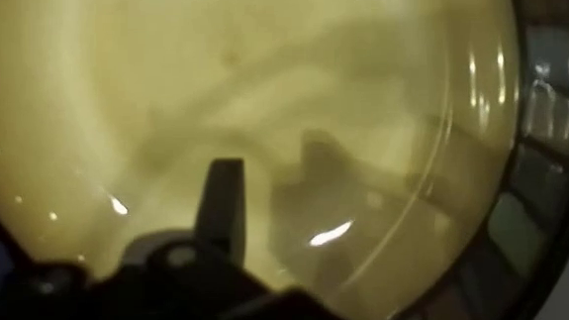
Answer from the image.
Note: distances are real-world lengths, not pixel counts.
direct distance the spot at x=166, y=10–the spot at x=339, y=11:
54 millimeters
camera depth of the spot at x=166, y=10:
220 millimeters
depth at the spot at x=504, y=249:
174 millimeters
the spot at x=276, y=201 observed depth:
227 millimeters
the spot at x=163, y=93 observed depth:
229 millimeters
